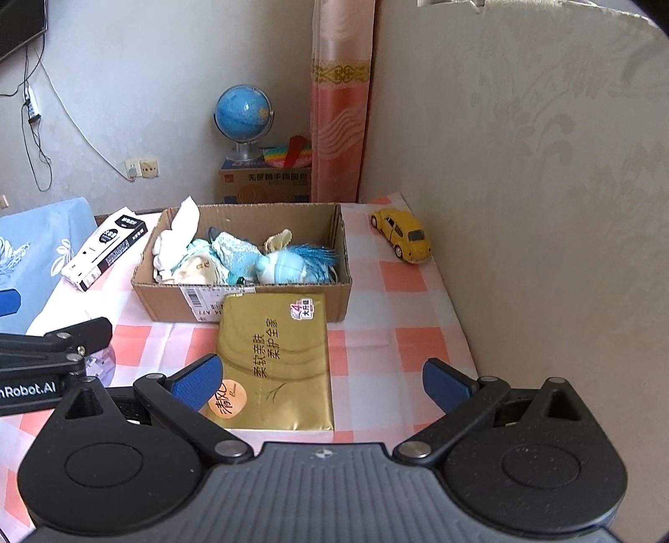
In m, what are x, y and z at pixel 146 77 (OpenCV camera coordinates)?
(-0.705, -0.834, 0.878)

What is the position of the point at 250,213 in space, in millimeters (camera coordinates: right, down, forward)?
(-92, -91, 377)

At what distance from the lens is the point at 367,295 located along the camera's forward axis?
36.9cm

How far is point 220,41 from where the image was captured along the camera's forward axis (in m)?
0.84

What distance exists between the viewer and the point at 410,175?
0.51m

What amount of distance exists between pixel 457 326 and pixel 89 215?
99.2 centimetres

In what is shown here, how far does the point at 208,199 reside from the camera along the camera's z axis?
131.9 centimetres

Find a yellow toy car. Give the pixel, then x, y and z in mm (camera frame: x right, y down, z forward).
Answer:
(401, 235), at (106, -69, 409)

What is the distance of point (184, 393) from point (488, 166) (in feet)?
1.08

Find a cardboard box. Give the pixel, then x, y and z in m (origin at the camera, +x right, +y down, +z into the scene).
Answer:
(167, 298), at (-0.160, 0.012, 0.290)

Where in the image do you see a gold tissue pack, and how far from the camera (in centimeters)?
(276, 359), 23.5 centimeters

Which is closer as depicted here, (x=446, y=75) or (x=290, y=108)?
(x=446, y=75)

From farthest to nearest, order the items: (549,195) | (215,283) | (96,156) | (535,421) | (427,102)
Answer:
(96,156) > (427,102) > (215,283) > (549,195) > (535,421)

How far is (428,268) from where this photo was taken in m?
0.41

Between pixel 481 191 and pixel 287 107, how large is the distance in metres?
1.03

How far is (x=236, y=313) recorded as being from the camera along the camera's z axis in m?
0.27

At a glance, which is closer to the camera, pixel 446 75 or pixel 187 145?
pixel 446 75

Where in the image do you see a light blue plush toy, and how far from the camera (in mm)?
(282, 265), 328 mm

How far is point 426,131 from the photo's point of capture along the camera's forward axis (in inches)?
16.59

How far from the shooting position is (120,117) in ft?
3.20

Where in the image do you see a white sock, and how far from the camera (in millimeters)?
[177, 234], 316 millimeters

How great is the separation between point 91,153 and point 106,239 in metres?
1.12
